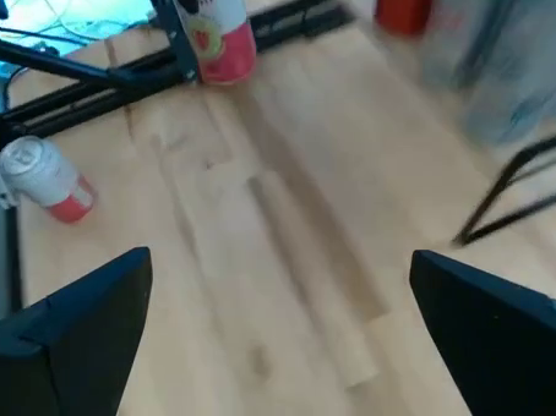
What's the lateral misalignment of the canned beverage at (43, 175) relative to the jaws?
25.6 cm to the left
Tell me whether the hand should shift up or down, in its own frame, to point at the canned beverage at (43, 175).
down
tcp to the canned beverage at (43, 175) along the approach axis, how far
~34.0 cm
